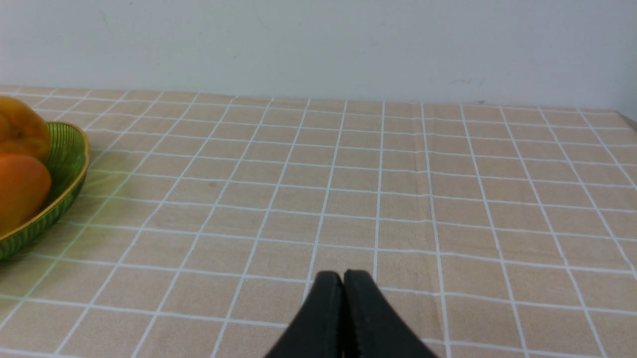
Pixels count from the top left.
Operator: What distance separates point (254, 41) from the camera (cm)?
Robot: 55.0 centimeters
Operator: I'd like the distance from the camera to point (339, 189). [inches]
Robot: 16.9 inches
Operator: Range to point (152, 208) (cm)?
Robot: 40.7 centimeters
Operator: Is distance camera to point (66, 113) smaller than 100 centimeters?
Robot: yep
